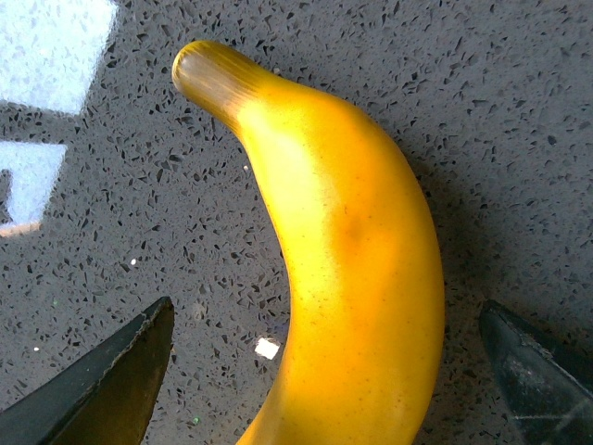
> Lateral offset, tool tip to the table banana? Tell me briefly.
The lateral offset of the table banana from the gripper fingertips is 0.3 centimeters right.
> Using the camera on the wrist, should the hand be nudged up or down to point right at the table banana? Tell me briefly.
Pointing the TCP at the table banana means moving it in the image up.
